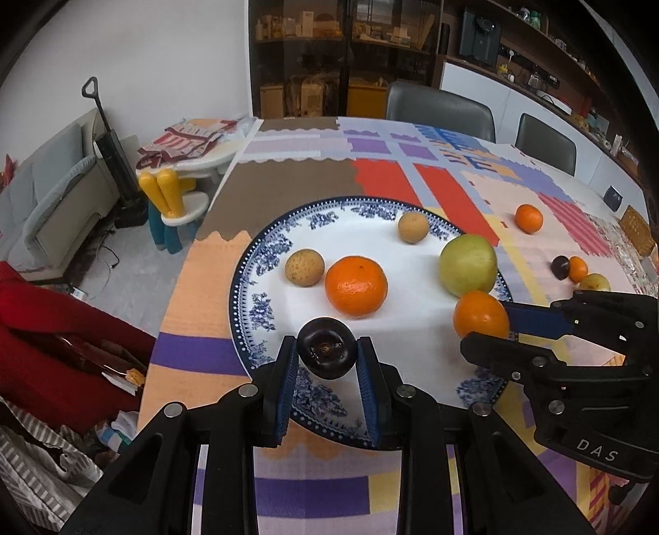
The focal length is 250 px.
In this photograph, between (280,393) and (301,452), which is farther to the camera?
(301,452)

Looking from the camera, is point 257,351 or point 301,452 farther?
point 257,351

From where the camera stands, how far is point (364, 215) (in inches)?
9.06

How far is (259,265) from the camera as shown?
181mm

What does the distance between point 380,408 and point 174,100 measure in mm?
1726

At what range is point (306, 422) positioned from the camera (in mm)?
113

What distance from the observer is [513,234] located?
0.247 metres

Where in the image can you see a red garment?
(49, 329)

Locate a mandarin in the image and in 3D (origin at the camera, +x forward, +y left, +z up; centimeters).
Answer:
(356, 285), at (14.6, -1.7, -0.3)

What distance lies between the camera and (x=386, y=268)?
19.5 cm

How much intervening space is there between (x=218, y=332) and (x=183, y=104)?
1606 millimetres

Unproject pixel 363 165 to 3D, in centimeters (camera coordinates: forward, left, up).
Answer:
(32.1, -5.0, 15.7)

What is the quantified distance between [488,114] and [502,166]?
29.8 cm

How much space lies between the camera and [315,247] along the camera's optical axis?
20.4cm

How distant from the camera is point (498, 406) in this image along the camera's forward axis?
127mm

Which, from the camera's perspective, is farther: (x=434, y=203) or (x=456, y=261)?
(x=434, y=203)

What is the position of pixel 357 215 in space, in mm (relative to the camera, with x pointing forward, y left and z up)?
(229, -28, 60)

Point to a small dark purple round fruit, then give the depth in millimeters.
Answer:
(327, 353), 107 millimeters

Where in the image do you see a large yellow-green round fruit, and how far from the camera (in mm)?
[468,265], 152 mm

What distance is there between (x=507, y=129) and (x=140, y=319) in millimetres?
2037

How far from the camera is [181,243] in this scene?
1.197m
